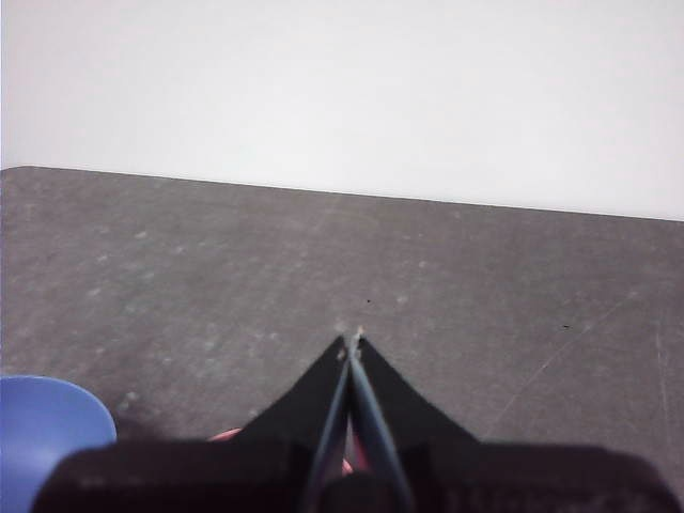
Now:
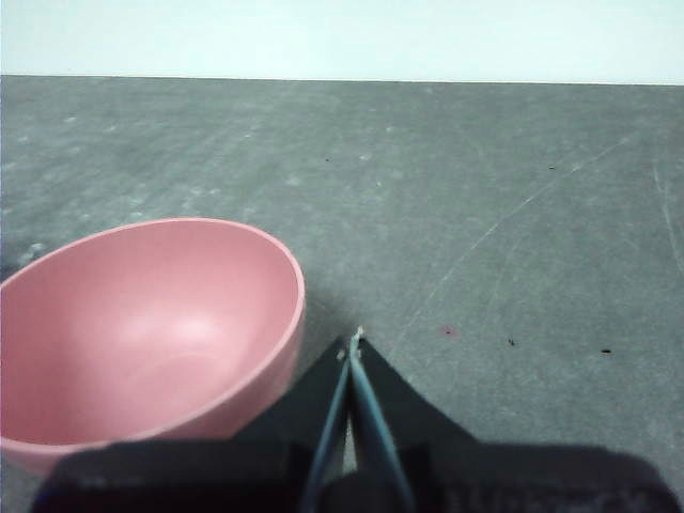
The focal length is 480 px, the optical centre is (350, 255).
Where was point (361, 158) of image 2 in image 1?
[399, 301]
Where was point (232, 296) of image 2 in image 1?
hidden
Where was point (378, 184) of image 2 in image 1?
[414, 335]
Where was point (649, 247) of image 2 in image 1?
[645, 431]
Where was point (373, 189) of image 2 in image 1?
[410, 342]
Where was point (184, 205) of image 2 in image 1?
[249, 352]
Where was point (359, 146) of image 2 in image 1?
[396, 286]
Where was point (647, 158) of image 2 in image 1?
[651, 319]
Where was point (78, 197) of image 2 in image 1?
[159, 336]
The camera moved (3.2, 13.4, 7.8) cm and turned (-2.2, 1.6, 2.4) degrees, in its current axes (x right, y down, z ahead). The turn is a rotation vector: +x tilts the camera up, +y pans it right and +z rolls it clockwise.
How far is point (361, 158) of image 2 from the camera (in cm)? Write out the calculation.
Same point in image 1: (399, 301)
Lens distortion: small
Corrected for the turn = (399, 301) rotated by (2.2, -1.6, -2.4) degrees = (387, 281)
Disparity in y = 281 - 158 = 123 px
Pixels from centre = 281 - 255 = 26 px
Depth = (focal length × move down - pixels from centre × move ahead) / disparity = (480 × 13.4 - 26 × 7.8) / 123 = (6432 - 202.8) / 123 = 6229.2 / 123 = 50.6 cm
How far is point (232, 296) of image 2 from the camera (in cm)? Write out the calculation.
Same point in image 1: hidden, so can't triangulate
Depth by eye ≈ 28.3 cm
